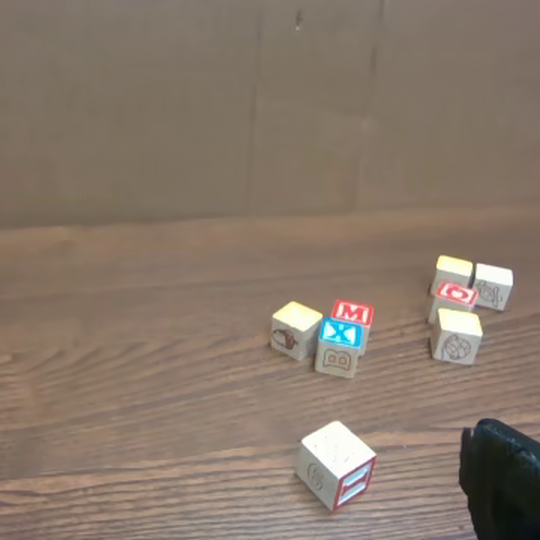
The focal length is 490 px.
### Assuming x increases rightward, does the white block at (492, 276) have a larger x-coordinate than the image's centre pixel?
[a] yes
[b] no
a

### Suppose a fan blew on the white block at (492, 276) from the side that faces the centre of the picture. Which way would it get pushed, right or left?
[a] left
[b] right
b

